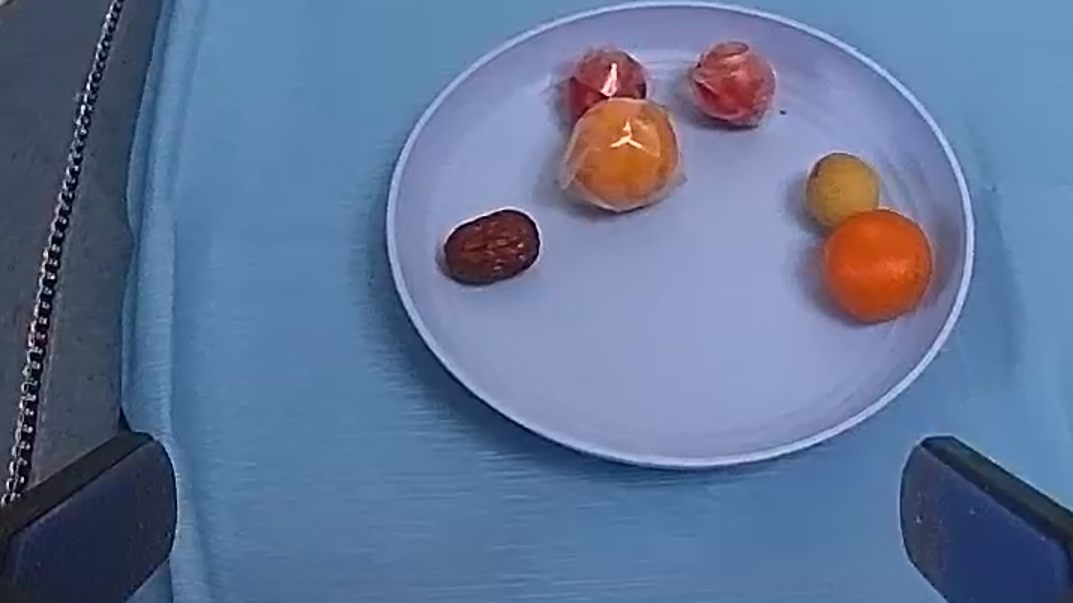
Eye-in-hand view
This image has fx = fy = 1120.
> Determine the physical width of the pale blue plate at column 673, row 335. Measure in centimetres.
20.0 centimetres
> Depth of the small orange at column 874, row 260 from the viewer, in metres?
0.355 metres
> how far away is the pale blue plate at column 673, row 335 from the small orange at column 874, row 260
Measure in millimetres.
71 millimetres
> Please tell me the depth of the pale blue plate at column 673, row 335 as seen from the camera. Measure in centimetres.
36.8 centimetres
